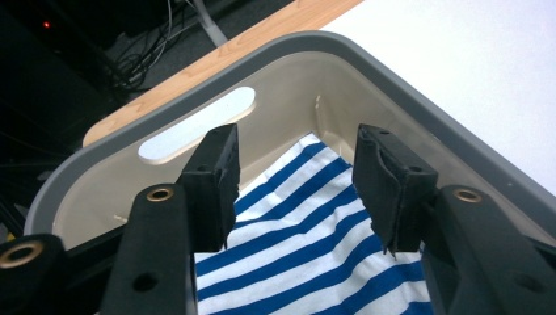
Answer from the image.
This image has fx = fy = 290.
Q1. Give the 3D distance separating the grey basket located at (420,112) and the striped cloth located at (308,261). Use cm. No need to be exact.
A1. 10 centimetres.

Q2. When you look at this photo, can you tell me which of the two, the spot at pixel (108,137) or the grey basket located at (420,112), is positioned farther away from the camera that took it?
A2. The spot at pixel (108,137).

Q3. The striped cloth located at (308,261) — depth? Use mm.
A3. 168 millimetres.

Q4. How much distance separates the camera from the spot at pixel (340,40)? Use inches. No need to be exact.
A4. 6 inches.

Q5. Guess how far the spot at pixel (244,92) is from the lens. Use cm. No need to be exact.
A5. 28 centimetres.

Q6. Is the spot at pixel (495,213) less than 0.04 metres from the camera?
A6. No.

